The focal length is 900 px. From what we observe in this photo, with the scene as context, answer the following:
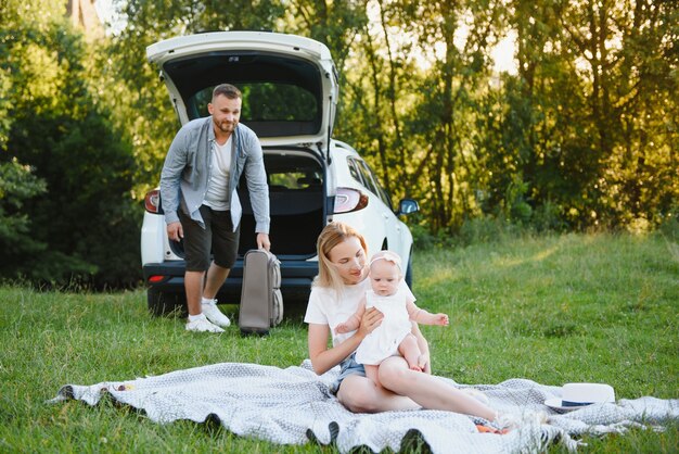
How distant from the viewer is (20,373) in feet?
14.7

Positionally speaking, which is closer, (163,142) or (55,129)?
(163,142)

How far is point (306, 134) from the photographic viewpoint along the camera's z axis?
699 cm

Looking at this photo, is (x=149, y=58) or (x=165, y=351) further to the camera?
(x=149, y=58)

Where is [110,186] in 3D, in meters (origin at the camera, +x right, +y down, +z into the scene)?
(-5.68, -1.01, 22.33)

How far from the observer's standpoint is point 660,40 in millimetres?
14367

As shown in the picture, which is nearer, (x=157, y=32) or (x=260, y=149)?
(x=260, y=149)

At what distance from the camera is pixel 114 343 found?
17.3 ft

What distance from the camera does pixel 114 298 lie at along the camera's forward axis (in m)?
8.89

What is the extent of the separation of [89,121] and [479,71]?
37.8 feet

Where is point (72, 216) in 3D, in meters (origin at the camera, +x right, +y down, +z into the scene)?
(-6.56, -0.25, 22.12)

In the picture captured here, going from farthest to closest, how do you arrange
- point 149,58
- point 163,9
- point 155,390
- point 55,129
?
point 55,129 → point 163,9 → point 149,58 → point 155,390

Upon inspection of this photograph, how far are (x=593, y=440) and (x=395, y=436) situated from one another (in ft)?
2.47

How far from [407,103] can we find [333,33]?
213 centimetres

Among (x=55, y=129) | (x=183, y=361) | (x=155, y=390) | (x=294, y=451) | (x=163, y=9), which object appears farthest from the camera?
(x=55, y=129)

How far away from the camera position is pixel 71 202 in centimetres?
2222

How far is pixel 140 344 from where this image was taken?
17.8ft

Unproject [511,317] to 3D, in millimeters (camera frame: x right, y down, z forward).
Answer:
(1358, 715, 7117)

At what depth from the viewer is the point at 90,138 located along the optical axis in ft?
72.3

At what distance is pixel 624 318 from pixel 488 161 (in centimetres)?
802

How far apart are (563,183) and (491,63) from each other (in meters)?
2.42

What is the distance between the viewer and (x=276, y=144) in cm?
703

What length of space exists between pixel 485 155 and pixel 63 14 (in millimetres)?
12645
